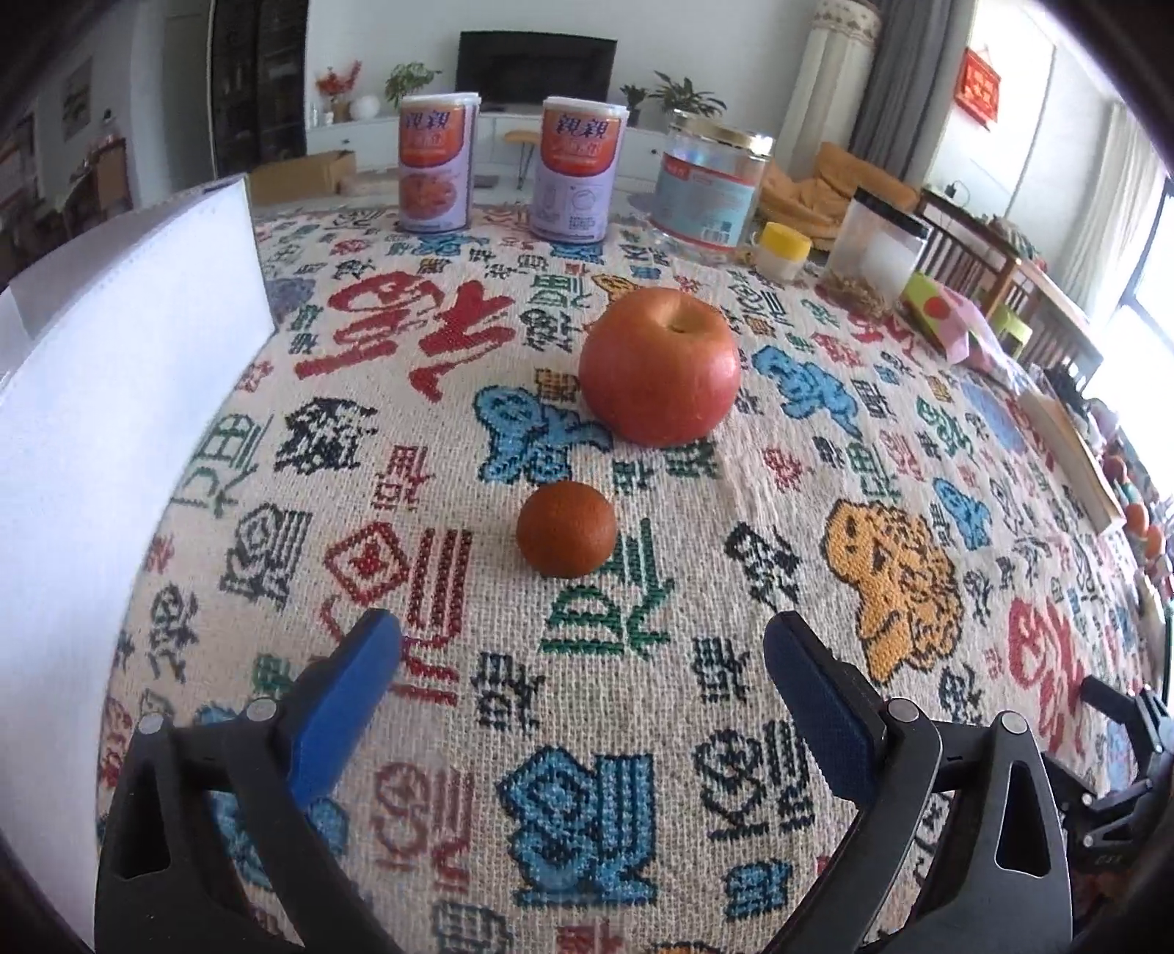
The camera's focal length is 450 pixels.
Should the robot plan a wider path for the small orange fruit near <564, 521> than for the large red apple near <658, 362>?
no

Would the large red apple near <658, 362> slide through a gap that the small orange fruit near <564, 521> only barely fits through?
no

